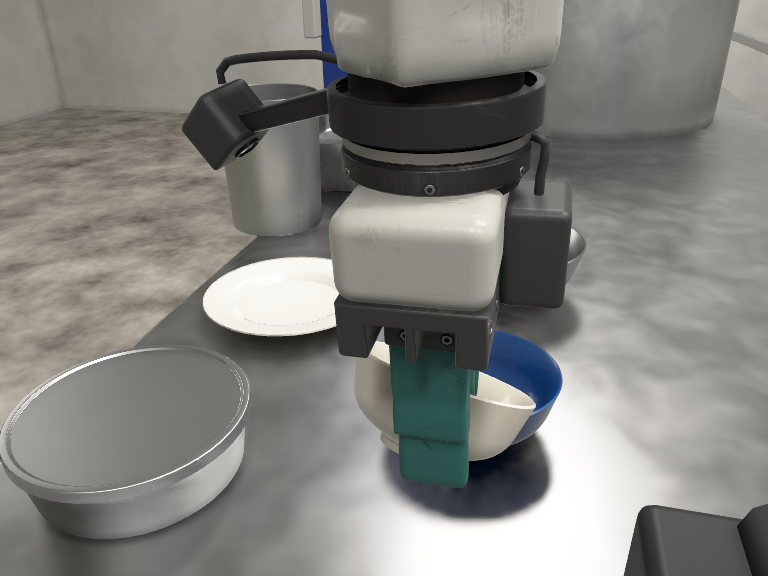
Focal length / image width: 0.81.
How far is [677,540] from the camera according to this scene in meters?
0.27

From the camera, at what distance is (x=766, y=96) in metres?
4.93

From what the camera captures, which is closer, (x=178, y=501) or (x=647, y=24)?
(x=178, y=501)

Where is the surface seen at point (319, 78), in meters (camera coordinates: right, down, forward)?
(-0.589, -1.914, 5.741)

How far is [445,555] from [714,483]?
200 mm

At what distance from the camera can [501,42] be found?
169mm

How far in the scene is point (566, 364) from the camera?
568 millimetres

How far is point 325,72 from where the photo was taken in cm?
322.5

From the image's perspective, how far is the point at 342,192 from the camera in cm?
102.2

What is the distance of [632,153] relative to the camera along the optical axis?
1.22m

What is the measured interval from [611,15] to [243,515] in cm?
117.9

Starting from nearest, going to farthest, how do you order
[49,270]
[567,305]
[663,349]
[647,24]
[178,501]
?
[178,501], [663,349], [567,305], [647,24], [49,270]

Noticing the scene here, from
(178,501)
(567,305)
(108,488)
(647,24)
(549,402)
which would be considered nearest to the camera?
(108,488)

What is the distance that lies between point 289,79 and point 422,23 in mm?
6019

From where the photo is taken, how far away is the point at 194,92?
6104 millimetres

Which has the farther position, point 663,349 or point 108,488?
point 663,349

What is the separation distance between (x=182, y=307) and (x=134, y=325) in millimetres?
1937

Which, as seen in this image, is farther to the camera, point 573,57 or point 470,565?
point 573,57

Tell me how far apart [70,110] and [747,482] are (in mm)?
7181

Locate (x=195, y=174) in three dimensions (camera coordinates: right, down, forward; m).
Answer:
(-1.290, -0.777, 4.302)

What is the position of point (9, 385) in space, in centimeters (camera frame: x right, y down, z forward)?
(-125.3, 32.6, 210.2)

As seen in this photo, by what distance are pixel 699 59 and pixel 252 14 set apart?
16.777 feet

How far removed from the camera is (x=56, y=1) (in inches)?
237.85
